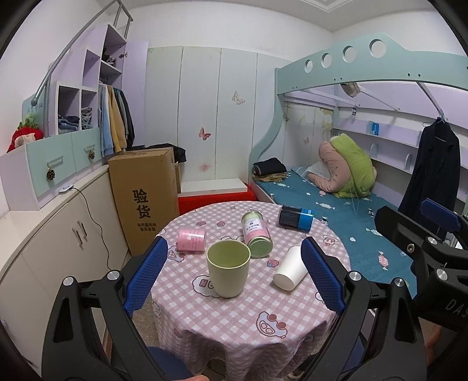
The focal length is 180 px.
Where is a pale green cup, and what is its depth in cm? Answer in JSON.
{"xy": [228, 258], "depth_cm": 34.7}
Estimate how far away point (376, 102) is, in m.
1.308
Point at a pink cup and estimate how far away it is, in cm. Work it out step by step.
Position in the image: (190, 240)
Edge pixels: (190, 251), (191, 228)
Size in pixels = √((191 - 190)² + (251 - 228)²) = 23 px
Actual size ≈ 5.8 cm
Distance = focal length · actual size / size in pixels = 180 · 5.8 / 23 = 45.4 cm
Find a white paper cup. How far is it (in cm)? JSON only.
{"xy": [291, 271], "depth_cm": 32.2}
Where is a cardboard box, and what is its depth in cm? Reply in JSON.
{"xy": [143, 183], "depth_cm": 109.7}
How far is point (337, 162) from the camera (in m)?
1.497
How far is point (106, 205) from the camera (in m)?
0.972
